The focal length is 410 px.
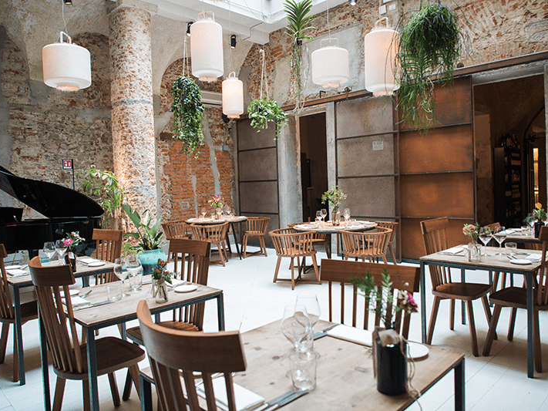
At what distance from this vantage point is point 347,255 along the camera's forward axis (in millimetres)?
5546

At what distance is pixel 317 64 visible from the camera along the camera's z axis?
16.4 ft

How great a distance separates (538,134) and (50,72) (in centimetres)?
1140

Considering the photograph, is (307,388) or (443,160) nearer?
(307,388)

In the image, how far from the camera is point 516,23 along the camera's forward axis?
5813 millimetres

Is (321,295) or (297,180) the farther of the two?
(297,180)

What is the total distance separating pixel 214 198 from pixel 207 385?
732cm

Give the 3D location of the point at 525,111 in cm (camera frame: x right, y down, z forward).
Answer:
(591, -221, 944)

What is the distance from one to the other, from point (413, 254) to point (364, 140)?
2.25 m

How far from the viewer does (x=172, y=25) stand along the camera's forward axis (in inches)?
329

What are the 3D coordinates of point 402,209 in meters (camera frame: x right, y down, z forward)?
(2.29, 0.07, 7.19)

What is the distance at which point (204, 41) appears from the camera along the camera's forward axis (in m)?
4.37

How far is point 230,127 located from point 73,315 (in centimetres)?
852

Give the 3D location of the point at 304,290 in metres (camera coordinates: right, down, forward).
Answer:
(0.41, 1.17, 5.59)

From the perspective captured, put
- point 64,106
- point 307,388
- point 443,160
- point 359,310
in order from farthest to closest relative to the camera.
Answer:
point 64,106
point 443,160
point 359,310
point 307,388

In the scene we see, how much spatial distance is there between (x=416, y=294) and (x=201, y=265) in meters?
2.92

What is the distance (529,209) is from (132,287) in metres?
11.1

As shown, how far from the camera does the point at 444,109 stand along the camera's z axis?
258 inches

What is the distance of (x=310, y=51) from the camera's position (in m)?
8.36

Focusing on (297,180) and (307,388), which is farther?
(297,180)

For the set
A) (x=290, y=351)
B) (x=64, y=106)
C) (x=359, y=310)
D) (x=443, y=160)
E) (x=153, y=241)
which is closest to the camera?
(x=290, y=351)

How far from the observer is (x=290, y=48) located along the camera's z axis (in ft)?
28.8

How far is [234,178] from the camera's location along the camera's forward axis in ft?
34.3
